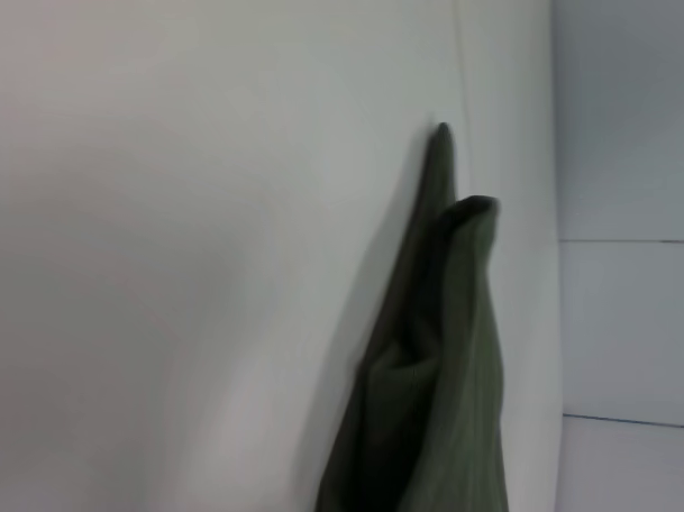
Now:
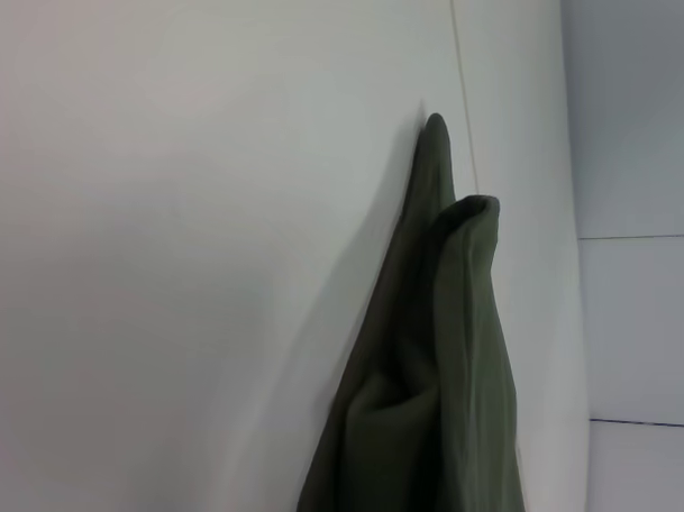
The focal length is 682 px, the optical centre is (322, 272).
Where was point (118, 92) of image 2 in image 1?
[233, 109]
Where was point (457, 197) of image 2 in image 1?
[460, 196]
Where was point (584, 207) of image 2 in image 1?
[566, 211]
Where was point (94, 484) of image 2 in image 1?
[212, 399]
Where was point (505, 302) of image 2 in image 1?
[494, 295]
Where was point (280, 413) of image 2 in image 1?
[323, 367]
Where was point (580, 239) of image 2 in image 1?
[561, 241]
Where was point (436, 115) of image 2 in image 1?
[444, 123]
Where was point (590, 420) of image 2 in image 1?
[563, 415]
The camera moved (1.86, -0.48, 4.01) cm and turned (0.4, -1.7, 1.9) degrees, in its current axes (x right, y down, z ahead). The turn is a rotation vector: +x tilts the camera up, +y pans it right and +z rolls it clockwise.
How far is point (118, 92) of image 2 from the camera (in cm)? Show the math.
Same point in image 1: (233, 109)
Lens distortion: small
With the camera's turn undone = (233, 109) rotated by (-0.4, 1.7, -1.9) degrees = (248, 117)
Parallax in x = 248 - 118 = 130 px
Pixels from centre = 248 - 322 = -74 px
Depth = (focal length * move right - pixels from centre * move ahead) / parallax = (682 * 1.86 - (-74) * 4.01) / 130 = (1268.52 - (-296.74)) / 130 = 1565.26 / 130 = 12.0 cm
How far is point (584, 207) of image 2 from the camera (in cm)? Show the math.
Same point in image 1: (566, 211)
Lens distortion: small
With the camera's turn undone = (566, 211) rotated by (-0.4, 1.7, -1.9) degrees = (587, 207)
Parallax in x = 587 - 584 = 3 px, too small to triangulate
Depth ~ 101.8 cm
